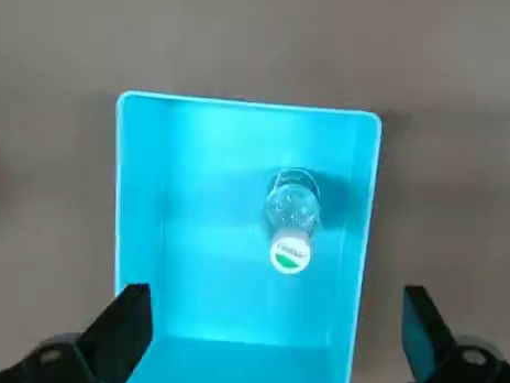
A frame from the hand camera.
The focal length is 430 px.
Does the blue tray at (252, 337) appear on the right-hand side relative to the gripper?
No.
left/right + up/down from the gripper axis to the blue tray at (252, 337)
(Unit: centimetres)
Left: 6.0 centimetres, then down: 22.4 centimetres.
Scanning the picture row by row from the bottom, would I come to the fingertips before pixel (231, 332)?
No.
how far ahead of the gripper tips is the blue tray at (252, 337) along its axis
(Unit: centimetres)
34.8 centimetres.
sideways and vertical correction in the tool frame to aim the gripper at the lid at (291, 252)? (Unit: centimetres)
Left: 0.2 centimetres, then down: 4.5 centimetres.
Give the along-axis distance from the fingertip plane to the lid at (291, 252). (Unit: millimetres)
162 millimetres.
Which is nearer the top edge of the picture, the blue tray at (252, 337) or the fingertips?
The fingertips.
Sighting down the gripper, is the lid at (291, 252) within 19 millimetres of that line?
No.
